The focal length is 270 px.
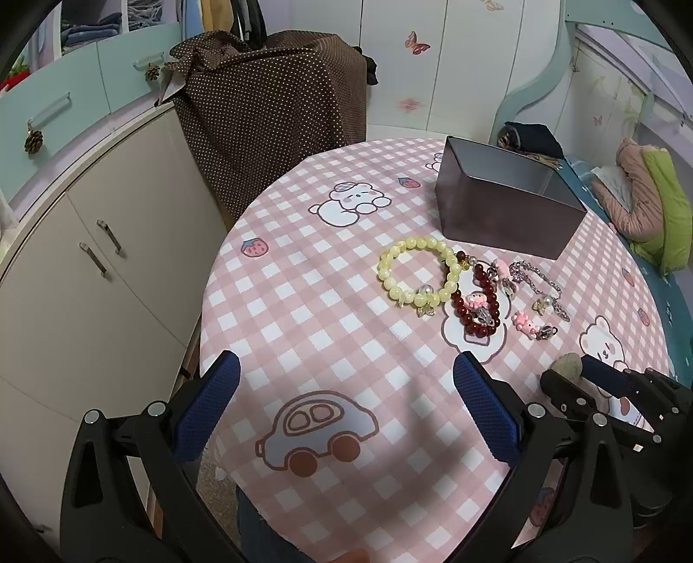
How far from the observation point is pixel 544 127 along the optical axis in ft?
3.05

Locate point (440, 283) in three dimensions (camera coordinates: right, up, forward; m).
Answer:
(0.073, -0.004, 0.199)

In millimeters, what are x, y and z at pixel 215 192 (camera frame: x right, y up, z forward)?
(-459, 300, 813)

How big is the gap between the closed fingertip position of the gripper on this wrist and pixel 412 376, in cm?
5.3

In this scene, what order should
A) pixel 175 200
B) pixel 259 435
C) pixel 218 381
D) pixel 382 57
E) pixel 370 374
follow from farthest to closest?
pixel 382 57
pixel 175 200
pixel 370 374
pixel 259 435
pixel 218 381

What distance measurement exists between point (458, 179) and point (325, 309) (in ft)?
0.49

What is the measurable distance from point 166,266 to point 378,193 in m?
0.68

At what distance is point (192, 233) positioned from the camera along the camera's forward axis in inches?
30.17

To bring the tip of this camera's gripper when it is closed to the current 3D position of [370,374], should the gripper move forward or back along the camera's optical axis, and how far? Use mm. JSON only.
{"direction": "forward", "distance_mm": 24}

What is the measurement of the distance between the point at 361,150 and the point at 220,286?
26.8 centimetres

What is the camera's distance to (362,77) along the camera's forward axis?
744 millimetres

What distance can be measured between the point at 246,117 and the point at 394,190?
57.8 cm

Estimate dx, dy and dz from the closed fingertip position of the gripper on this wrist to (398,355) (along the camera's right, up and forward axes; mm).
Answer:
(33, -14, 32)

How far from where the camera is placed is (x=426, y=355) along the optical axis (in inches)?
6.40

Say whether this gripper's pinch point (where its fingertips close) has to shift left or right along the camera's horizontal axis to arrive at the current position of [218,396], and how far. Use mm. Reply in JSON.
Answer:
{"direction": "left", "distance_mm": 49}

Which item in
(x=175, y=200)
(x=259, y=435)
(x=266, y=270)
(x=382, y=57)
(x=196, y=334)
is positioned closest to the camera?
(x=259, y=435)

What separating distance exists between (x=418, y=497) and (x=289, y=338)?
0.13 metres

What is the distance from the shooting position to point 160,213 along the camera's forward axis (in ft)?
1.96

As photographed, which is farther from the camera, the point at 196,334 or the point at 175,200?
the point at 196,334

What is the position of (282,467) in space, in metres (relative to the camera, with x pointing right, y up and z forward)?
(-0.036, -0.103, 0.116)

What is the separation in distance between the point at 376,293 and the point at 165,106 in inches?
30.98

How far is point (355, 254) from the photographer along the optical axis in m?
0.22

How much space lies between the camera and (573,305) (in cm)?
18.4

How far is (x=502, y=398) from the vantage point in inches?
2.82

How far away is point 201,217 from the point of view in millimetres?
806

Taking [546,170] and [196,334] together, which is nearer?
[546,170]

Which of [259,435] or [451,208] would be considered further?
[451,208]
